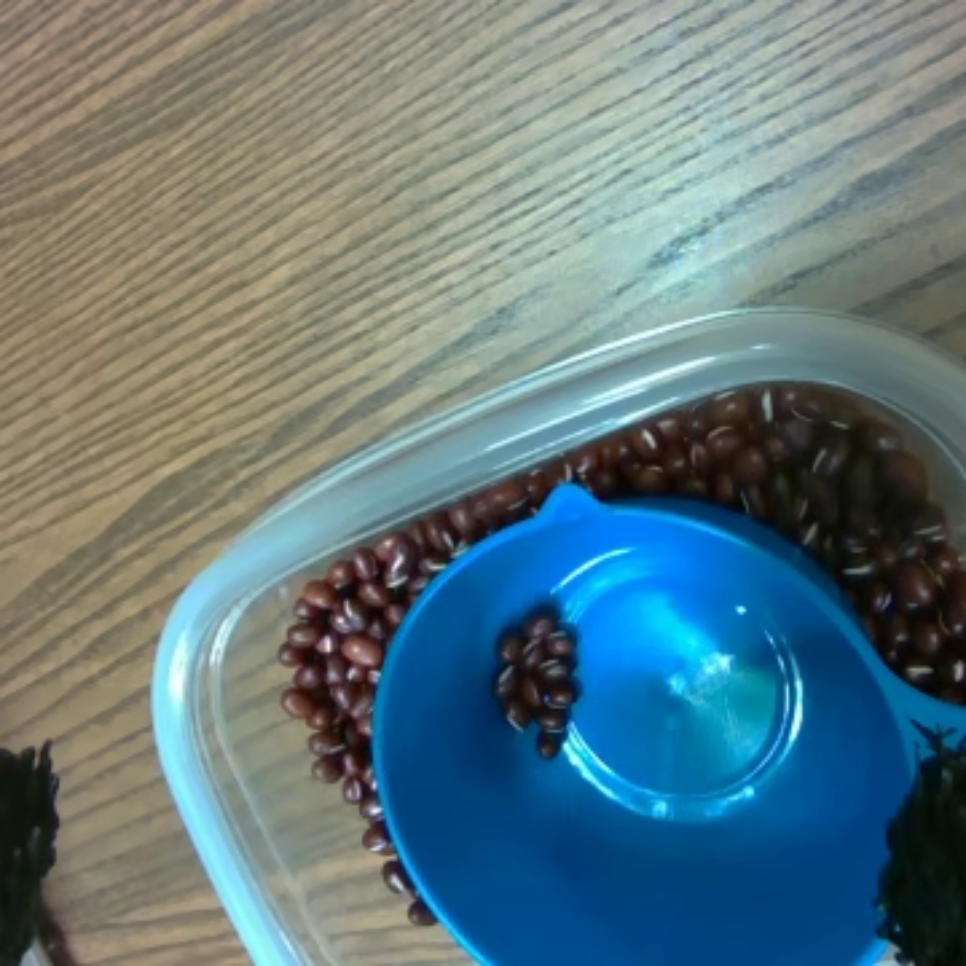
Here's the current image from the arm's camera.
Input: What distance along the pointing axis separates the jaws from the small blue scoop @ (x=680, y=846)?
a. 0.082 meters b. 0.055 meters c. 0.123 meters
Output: b
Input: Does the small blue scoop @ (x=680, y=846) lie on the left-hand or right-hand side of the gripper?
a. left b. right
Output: b
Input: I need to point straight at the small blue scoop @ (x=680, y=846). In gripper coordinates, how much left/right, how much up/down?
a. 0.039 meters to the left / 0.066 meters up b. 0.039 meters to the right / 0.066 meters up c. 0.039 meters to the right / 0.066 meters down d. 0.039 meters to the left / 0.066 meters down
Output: c
